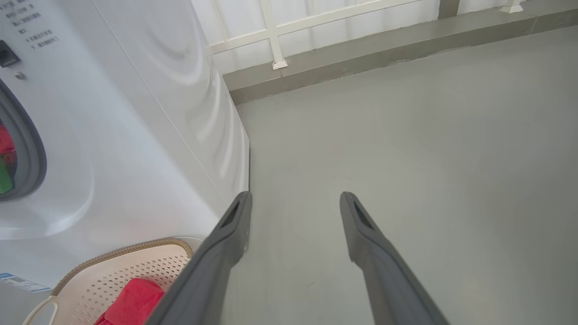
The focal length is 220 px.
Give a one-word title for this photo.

Laundry

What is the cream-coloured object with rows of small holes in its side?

a basket

I'm trying to tell which is farther from the camera, the basket at pixel 122,251 or the point at 201,186.

The basket at pixel 122,251

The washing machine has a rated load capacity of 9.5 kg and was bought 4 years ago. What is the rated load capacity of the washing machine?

9.5 kg

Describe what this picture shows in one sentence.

A gripper's two dark fingers reach over a grey floor beside a white front-loading washing machine and a cream basket holding something red, with a white railing behind.

Let me know how far beyond the washing machine at pixel 136,112 the point at 267,203 sits along the viewing direction. No need to be exact. Spell it out.

Thirty-six centimetres

Who's closer to the camera, the white railing at pixel 274,46 or the point at 383,194?

The point at 383,194

Any idea how far the point at 201,186 is from the white railing at pixel 274,46? No need to be exact. Spell it out.

Ninety-four centimetres

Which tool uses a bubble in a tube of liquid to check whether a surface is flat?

a spirit level

